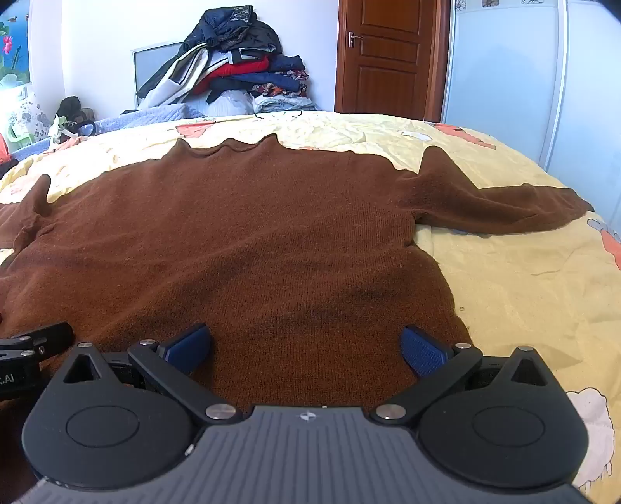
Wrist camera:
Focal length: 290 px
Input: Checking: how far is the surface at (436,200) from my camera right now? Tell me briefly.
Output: Depth: 23.3 cm.
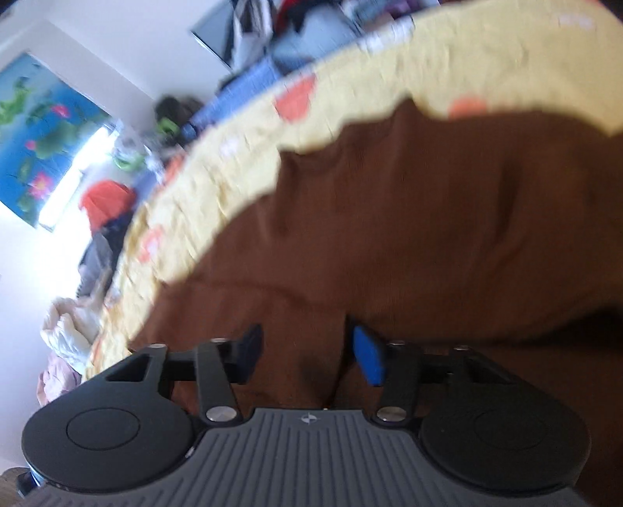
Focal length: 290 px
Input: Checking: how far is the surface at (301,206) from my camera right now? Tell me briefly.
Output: Depth: 26.1 cm.
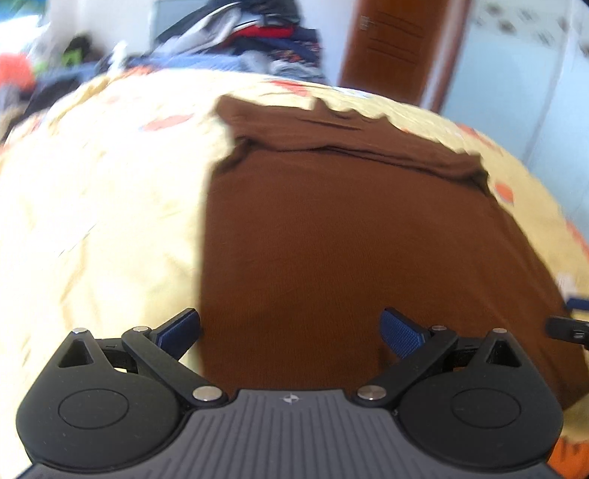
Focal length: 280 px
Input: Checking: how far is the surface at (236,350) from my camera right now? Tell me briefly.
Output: Depth: 13.5 cm.
